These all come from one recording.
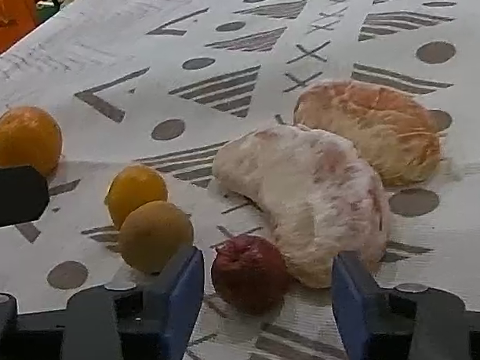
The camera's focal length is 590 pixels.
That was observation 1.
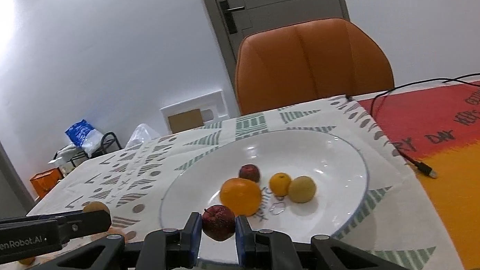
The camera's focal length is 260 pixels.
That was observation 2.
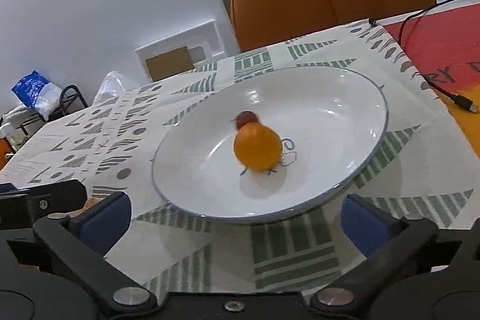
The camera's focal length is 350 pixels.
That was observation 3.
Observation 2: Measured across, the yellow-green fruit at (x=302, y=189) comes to 0.028 meters.
